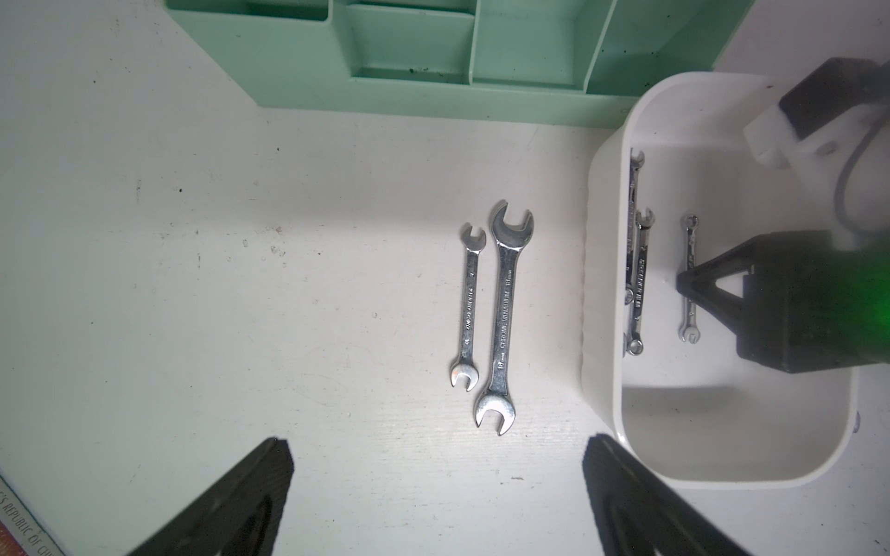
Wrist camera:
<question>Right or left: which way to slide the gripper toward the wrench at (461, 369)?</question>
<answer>Right, as far as I can tell.</answer>
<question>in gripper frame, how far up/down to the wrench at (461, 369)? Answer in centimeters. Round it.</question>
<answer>It's 9 cm down.</answer>
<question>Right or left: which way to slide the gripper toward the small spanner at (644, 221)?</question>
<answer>Right, as far as I can tell.</answer>
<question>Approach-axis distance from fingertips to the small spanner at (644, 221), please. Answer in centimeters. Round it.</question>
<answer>Close to 19 cm.</answer>
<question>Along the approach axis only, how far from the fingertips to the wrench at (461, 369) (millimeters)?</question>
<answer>130 mm more.</answer>
